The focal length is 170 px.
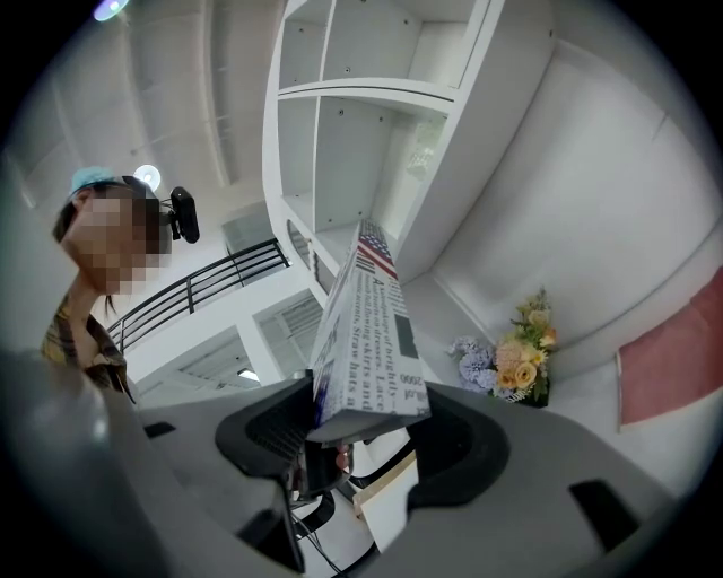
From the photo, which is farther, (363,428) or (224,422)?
(363,428)

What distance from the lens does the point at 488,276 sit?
10.72 inches

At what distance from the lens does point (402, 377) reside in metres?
0.064

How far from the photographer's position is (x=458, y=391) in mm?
62

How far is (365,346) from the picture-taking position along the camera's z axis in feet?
0.229

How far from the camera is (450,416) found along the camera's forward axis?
0.051 meters

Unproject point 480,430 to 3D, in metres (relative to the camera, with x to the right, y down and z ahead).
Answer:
(0.038, 0.045, 0.039)

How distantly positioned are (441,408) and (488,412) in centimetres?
1.8

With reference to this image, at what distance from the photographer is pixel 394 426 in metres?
0.062

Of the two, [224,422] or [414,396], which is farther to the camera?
[414,396]

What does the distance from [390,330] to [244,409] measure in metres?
0.070

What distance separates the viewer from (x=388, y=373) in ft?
0.209

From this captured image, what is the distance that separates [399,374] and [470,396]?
0.032m

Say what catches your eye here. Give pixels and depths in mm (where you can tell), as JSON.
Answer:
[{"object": "shelf", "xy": [363, 107]}, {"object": "book", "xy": [367, 338], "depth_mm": 73}]

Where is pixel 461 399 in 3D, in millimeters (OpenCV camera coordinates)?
(39, 43, 55)

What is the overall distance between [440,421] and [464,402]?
0.013 m

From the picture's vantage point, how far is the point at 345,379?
5.6 cm
